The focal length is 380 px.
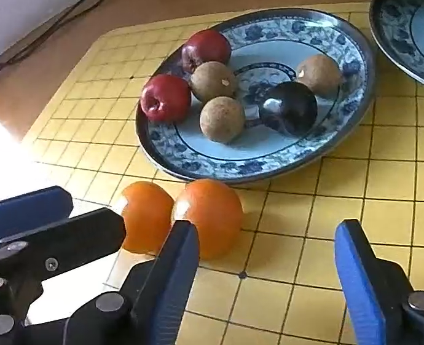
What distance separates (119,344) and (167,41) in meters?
0.281

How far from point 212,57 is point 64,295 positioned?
167mm

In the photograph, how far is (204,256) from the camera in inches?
6.53

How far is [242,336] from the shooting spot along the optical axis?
14.8 cm

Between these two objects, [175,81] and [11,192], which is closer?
[175,81]

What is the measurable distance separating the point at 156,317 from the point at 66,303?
135mm

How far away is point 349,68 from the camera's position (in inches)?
8.07

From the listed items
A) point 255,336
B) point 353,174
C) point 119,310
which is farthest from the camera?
point 353,174

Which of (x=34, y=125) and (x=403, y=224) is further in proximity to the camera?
(x=34, y=125)

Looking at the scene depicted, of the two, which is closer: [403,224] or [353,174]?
[403,224]

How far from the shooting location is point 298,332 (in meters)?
0.141

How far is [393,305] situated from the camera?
0.244 ft

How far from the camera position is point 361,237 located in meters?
0.103

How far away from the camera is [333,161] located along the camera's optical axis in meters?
0.182

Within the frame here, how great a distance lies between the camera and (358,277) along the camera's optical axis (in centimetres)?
8.8

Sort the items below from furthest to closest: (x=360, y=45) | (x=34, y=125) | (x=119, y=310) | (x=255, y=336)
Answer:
(x=34, y=125), (x=360, y=45), (x=255, y=336), (x=119, y=310)

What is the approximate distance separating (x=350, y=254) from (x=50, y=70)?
0.384 metres

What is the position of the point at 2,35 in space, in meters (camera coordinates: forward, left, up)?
(0.495, 0.334, 0.197)

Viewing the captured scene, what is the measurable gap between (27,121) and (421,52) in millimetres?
335

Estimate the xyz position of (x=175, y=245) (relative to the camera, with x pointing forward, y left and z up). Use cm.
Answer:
(10.8, 1.1, -2.1)

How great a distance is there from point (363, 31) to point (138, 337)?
234mm

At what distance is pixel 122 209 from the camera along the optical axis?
174mm

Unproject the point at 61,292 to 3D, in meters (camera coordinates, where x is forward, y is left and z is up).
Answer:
(0.196, 0.086, -0.069)
